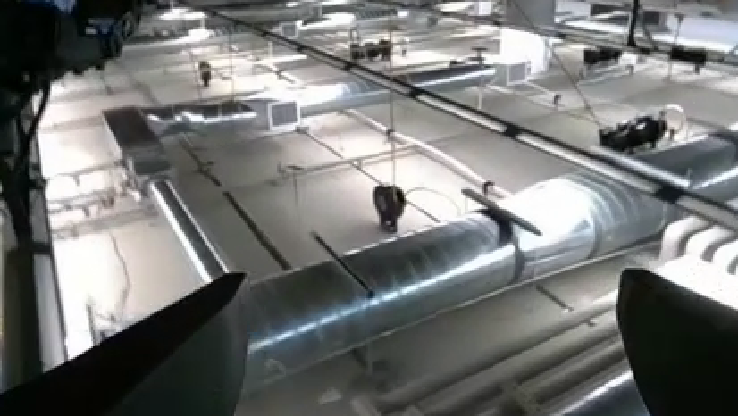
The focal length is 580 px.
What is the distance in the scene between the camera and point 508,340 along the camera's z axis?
271.4cm

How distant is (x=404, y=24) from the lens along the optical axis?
14.084ft

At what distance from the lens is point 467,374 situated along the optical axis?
102.85 inches

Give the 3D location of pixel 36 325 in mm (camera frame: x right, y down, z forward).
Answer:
(-1073, 381, 1885)

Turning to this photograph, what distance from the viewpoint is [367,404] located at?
2.388m

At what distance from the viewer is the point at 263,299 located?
246.2 centimetres

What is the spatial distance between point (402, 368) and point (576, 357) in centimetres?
82.2

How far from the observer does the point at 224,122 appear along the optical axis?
153.52 inches

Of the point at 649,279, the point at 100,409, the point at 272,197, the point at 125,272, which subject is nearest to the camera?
the point at 100,409

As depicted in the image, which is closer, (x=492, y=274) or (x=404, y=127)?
(x=492, y=274)

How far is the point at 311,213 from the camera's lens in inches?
137.60

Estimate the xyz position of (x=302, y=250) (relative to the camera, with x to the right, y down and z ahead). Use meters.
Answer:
(-0.368, 0.240, 3.258)

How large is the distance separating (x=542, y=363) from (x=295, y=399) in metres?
1.136

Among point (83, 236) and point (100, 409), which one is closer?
point (100, 409)

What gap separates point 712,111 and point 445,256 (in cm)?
205.2

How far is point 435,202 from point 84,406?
3534 millimetres

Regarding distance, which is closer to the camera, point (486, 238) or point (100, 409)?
point (100, 409)

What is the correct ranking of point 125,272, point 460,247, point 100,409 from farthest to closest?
point 125,272 > point 460,247 > point 100,409

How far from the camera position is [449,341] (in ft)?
8.837

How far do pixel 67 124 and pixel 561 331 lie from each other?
335.1cm

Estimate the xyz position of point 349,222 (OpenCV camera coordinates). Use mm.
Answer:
(-114, 84, 3432)

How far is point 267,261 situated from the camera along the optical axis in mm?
3195
